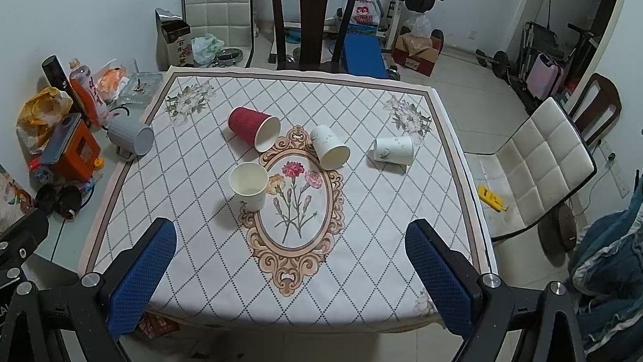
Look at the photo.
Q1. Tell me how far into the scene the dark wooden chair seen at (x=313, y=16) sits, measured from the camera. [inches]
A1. 52.1 in

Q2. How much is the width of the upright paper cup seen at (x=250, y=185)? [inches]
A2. 2.8 in

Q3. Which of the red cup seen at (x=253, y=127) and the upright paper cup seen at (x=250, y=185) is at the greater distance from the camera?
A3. the red cup

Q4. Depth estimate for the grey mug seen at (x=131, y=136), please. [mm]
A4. 586 mm

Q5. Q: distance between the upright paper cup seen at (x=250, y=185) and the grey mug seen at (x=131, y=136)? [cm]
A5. 32.4 cm

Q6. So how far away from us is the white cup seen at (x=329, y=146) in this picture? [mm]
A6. 597 mm

